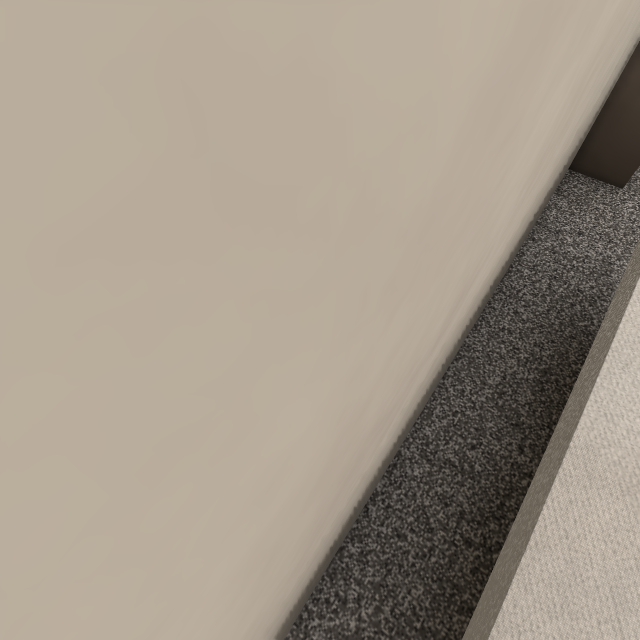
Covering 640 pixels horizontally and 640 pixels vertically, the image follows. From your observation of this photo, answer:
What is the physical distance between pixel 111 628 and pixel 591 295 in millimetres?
1964

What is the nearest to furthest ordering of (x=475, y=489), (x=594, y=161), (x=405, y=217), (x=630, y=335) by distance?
1. (x=405, y=217)
2. (x=630, y=335)
3. (x=475, y=489)
4. (x=594, y=161)

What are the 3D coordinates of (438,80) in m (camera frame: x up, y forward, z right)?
(0.067, 0.123, 0.033)

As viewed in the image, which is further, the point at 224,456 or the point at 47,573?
the point at 224,456

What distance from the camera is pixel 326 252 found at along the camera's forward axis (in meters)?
0.12

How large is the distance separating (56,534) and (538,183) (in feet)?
2.67

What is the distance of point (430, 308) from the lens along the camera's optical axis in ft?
1.16

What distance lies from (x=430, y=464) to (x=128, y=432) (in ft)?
4.80

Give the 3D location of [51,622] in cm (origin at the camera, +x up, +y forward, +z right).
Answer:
(-6.2, 9.0, -5.5)

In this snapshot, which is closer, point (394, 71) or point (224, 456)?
point (394, 71)

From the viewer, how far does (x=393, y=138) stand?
0.381 ft

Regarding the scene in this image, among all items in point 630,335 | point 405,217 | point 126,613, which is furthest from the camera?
point 630,335

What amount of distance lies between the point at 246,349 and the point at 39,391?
50 millimetres

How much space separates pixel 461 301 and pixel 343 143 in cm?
52.7

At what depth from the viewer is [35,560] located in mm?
75

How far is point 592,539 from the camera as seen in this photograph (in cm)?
65.7

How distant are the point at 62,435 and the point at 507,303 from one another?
1824 millimetres

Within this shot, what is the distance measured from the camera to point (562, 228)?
1.90 metres

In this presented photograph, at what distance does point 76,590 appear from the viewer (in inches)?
3.65

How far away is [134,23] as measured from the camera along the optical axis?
0.147 ft

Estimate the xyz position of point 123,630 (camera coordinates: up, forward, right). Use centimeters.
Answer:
(-9.1, 12.8, -5.7)

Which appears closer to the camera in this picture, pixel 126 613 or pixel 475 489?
pixel 126 613

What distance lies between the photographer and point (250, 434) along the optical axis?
13.7 cm
